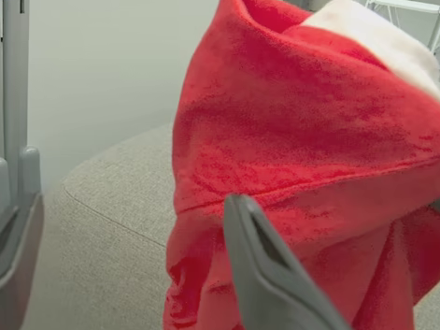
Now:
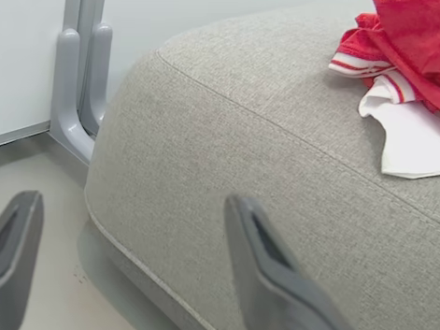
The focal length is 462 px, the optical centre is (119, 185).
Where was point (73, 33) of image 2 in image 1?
[0, 160]
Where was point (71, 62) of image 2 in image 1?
[2, 186]
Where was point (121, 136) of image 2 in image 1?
[39, 264]
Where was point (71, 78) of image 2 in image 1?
[4, 199]
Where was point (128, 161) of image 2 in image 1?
[47, 286]
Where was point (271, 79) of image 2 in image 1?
[156, 202]
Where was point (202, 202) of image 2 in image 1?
[111, 321]
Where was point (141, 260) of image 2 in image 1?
out of view
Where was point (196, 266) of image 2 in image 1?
out of view
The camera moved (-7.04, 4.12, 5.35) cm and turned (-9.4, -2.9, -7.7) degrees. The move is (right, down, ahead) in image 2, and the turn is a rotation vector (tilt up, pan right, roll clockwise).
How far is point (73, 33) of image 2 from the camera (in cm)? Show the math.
In image 1: (0, 160)
Lens distortion: small
Without the rotation = (0, 160) rotated by (9.4, 2.9, 7.7) degrees = (32, 69)
Parallax in x = 32 - 73 = -41 px
Pixels from centre = 32 - 119 = -87 px
Depth = (focal length * move right - pixels from centre * move ahead) / parallax = (462 * (-7.04) - (-87) * 5.35) / (-41) = (-3252.48 - (-465.45)) / (-41) = -2787.03 / (-41) = 68.0 cm
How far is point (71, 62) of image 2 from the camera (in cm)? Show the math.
In image 1: (2, 186)
Lens distortion: small
Without the rotation = (2, 186) rotated by (9.4, 2.9, 7.7) degrees = (31, 96)
Parallax in x = 31 - 71 = -40 px
Pixels from centre = 31 - 119 = -88 px
Depth = (focal length * move right - pixels from centre * move ahead) / parallax = (462 * (-7.04) - (-88) * 5.35) / (-40) = (-3252.48 - (-470.8)) / (-40) = -2781.68 / (-40) = 69.5 cm
